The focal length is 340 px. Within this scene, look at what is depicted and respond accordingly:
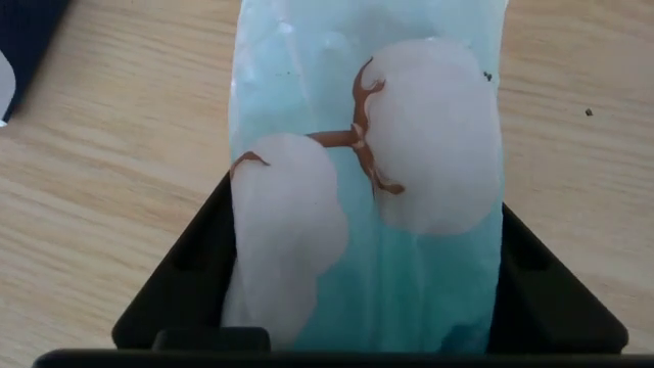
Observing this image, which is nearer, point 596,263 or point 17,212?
point 596,263

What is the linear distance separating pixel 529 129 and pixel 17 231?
0.25 meters

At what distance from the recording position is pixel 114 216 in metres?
0.17

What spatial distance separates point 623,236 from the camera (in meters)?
0.14

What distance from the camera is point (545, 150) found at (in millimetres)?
146

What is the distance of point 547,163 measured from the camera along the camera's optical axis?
0.14 meters

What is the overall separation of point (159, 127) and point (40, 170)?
0.229 ft

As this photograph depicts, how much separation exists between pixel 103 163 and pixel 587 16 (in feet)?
0.81

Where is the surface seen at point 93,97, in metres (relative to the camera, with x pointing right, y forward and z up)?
(-0.129, 0.183, 0.052)

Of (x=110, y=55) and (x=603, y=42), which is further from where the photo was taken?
(x=110, y=55)

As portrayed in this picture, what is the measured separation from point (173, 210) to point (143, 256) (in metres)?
0.03

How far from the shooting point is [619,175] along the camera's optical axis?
140 mm

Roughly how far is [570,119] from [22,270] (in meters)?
0.27

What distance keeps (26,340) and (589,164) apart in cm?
26.7

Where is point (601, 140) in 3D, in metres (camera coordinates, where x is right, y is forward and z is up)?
(0.116, 0.144, 0.022)

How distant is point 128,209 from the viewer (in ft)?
0.55

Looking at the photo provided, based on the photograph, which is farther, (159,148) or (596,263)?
(159,148)

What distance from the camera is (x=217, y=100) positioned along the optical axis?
0.564 feet

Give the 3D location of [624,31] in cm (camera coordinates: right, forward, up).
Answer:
(13.3, 15.2, 7.3)

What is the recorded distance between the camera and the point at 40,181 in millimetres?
176

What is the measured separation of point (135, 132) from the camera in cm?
17.5
